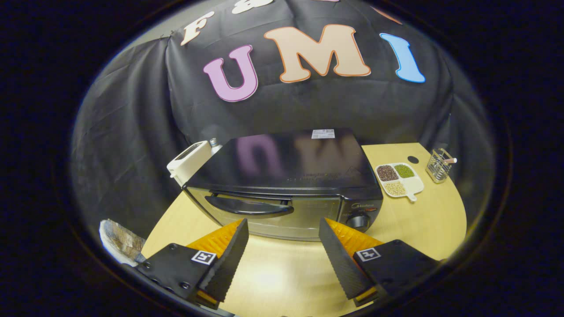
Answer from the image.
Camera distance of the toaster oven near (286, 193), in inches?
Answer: 6.6
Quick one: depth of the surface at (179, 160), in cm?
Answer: 42.6
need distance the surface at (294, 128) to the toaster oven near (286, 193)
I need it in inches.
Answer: 20.6
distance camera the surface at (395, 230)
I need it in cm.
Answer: 23.2
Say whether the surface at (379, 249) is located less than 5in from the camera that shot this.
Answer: yes
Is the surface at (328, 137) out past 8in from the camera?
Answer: yes
